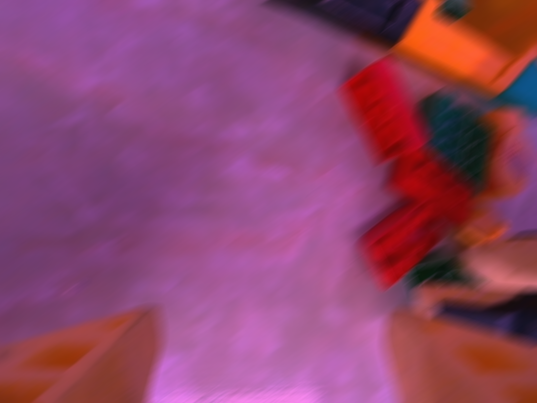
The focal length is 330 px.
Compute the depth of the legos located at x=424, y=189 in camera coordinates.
~235 mm
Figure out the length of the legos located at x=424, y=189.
~69 mm
